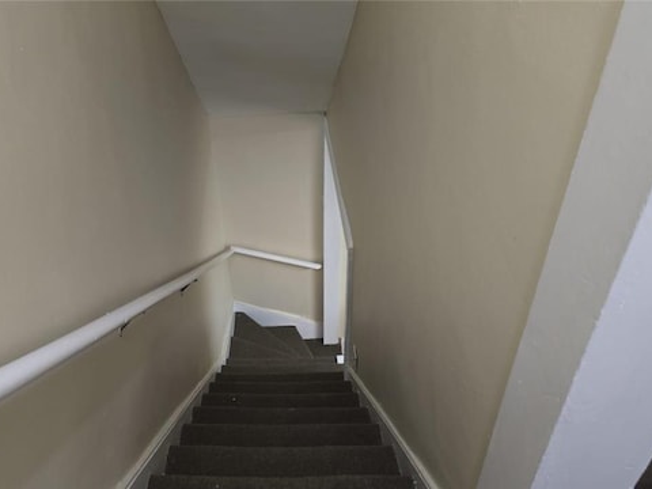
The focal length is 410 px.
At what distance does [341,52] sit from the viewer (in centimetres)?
238

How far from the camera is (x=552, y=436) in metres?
0.65

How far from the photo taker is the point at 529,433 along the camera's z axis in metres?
0.70

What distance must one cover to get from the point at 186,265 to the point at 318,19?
1439 millimetres

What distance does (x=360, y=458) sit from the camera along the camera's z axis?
151 centimetres

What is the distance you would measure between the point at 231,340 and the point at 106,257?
3145 mm

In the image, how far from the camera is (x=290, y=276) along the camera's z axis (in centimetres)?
447

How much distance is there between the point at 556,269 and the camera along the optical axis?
0.61 metres

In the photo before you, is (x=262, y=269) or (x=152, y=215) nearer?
(x=152, y=215)

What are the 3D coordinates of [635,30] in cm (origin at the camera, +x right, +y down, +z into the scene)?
(32, -23, 46)

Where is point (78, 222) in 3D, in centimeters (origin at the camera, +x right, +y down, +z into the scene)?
(-61, -6, 95)

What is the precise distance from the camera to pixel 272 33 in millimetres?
2100

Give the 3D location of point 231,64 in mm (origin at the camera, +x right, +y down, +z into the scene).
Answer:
(-582, -1098, 2444)

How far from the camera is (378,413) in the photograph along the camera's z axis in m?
1.78

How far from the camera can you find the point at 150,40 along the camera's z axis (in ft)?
5.43

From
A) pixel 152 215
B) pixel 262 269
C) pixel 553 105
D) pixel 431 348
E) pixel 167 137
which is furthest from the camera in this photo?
pixel 262 269

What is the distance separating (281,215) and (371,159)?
2485 millimetres

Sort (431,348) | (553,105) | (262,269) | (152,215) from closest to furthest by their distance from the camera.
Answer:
(553,105), (431,348), (152,215), (262,269)

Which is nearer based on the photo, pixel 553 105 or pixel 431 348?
pixel 553 105

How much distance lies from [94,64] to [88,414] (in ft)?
3.08

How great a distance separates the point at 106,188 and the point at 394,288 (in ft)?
3.36

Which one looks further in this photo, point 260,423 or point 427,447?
point 260,423

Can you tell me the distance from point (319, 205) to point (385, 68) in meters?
2.64
